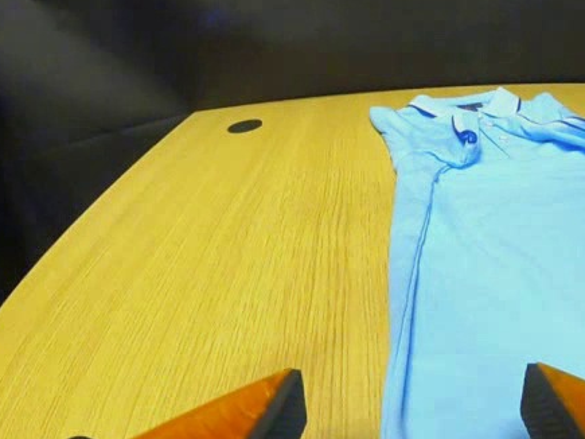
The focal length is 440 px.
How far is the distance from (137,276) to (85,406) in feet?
0.445

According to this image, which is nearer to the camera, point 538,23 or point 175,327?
point 175,327

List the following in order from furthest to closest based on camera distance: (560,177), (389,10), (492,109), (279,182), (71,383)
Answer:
(389,10) > (492,109) > (279,182) > (560,177) > (71,383)

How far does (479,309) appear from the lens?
23.6cm

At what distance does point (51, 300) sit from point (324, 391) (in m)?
0.251

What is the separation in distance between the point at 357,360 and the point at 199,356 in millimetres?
97

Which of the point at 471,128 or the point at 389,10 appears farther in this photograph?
the point at 389,10

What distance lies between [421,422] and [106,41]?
75.4cm

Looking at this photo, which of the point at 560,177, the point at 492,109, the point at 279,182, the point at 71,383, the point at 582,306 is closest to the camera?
the point at 582,306

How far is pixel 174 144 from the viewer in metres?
0.608

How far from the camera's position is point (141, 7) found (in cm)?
61.2

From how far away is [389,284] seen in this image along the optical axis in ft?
0.891

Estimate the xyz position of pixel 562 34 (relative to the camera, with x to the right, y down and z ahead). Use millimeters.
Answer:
(440, -367, 563)

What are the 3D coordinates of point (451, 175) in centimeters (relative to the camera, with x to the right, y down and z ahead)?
(14.8, -4.7, 38.1)

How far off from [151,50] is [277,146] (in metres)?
0.345

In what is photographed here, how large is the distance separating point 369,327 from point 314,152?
0.963 feet

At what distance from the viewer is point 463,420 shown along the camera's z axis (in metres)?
0.175

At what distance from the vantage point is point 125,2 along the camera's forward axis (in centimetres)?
60.5

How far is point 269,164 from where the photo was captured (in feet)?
1.575

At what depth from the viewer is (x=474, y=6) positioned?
0.566 meters

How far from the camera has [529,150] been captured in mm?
395

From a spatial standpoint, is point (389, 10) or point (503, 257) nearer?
point (503, 257)

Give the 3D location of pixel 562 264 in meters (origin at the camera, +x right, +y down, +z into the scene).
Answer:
(0.180, 0.037, 0.247)
